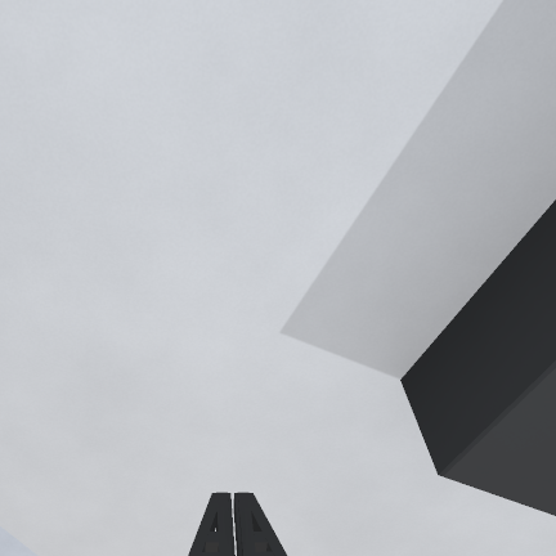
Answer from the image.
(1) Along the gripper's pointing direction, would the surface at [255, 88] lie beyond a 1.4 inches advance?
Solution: Yes.
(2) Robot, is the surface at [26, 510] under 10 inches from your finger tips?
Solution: Yes.
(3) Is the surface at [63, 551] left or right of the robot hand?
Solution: left
